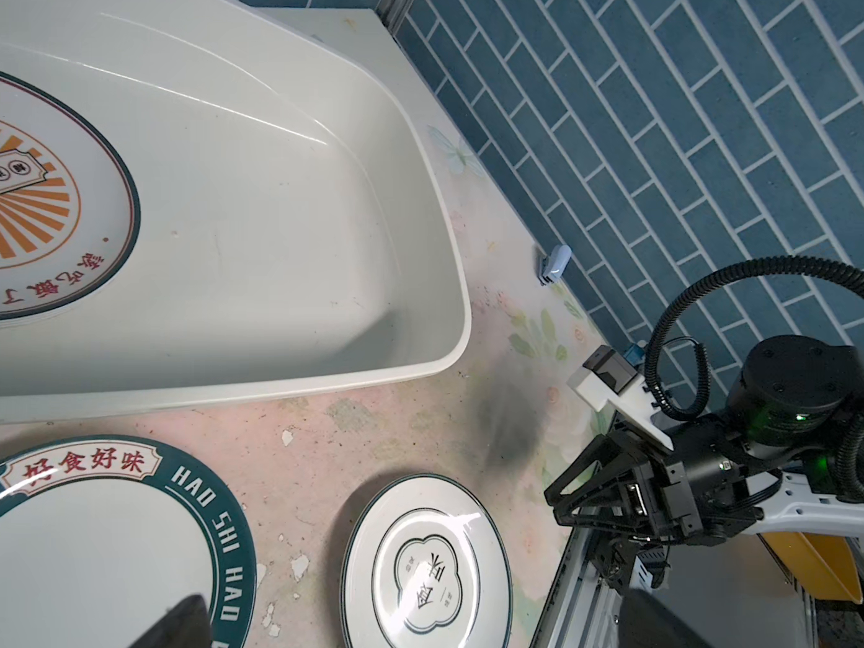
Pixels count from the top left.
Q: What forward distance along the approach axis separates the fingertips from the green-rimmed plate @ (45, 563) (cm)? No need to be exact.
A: Depth-wise, along the approach, the green-rimmed plate @ (45, 563) lies in front of the fingers by 11 centimeters.
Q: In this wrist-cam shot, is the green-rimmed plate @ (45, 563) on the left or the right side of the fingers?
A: In this image, the green-rimmed plate @ (45, 563) sits on the gripper's left.
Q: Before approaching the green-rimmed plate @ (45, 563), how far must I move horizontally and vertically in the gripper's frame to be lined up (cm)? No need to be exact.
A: In the gripper's own frame, pointing the fingers straight at the green-rimmed plate @ (45, 563) calls for a shift of 21 centimeters left and 11 centimeters down.
